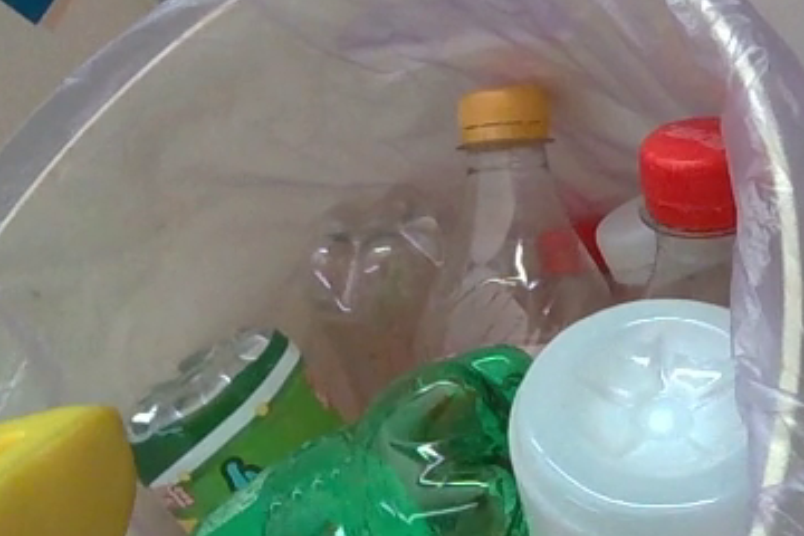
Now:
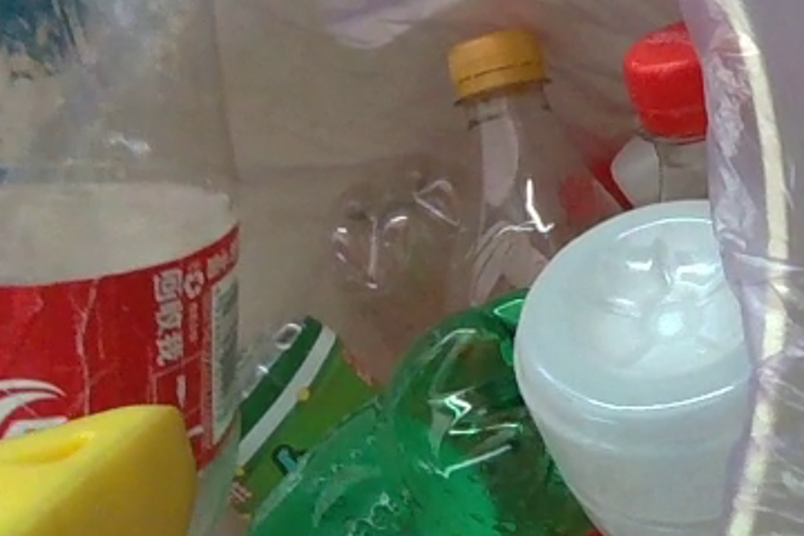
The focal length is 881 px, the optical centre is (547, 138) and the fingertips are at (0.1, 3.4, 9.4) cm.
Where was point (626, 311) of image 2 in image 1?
[621, 401]
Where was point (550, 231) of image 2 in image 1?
[534, 288]
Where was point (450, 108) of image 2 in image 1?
[449, 149]
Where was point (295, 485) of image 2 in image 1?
[249, 505]
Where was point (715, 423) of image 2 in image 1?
[699, 531]
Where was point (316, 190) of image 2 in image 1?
[301, 205]
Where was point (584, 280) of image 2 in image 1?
[585, 363]
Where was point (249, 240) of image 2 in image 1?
[228, 243]
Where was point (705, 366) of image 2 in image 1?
[695, 473]
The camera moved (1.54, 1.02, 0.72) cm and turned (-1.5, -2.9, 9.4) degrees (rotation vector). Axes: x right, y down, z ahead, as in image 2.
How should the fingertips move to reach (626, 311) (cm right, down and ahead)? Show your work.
In image 1: (621, 401)
Lens distortion: small
Corrected for the turn = (621, 401) rotated by (1.5, 2.9, -9.4) degrees = (705, 359)
Parallax in x = 705 - 626 = 79 px
Pixels from centre = 705 - 547 = 158 px
Depth = (focal length * move right - pixels from centre * move ahead) / parallax = (881 * 1.54 - 158 * 0.72) / 79 = (1356.74 - 113.76) / 79 = 1242.98 / 79 = 15.7 cm
Right of the camera = (x - centre x) * depth / focal length = (626 - 547) * 15.7 / 881 = 1.4 cm
Down from the camera = (y - centre y) * depth / focal length = (311 - 138) * 15.7 / 881 = 3.1 cm
From the fingertips = (right, down, depth) - fingertips = (1.4, 3.1, 15.7) - (0.1, 3.4, 9.4) = (1.3, -0.3, 6.3) cm
Would the fingertips close on that exact spot? no
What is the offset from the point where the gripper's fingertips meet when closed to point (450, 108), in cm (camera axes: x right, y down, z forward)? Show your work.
In image 1: (449, 149)
Lens distortion: small
Corrected for the turn = (449, 149) rotated by (1.5, 2.9, -9.4) degrees = (495, 138)
Parallax in x = 495 - 450 = 45 px
Pixels from centre = 495 - 547 = -52 px
Depth = (focal length * move right - pixels from centre * move ahead) / parallax = (881 * 1.54 - (-52) * 0.72) / 45 = (1356.74 - (-37.44)) / 45 = 1394.18 / 45 = 31.0 cm
Right of the camera = (x - centre x) * depth / focal length = (450 - 547) * 31.0 / 881 = -3.4 cm
Down from the camera = (y - centre y) * depth / focal length = (108 - 138) * 31.0 / 881 = -1.1 cm
From the fingertips = (right, down, depth) - fingertips = (-3.4, -1.1, 31.0) - (0.1, 3.4, 9.4) = (-3.5, -4.5, 21.6) cm
Would the fingertips close on that exact spot? no
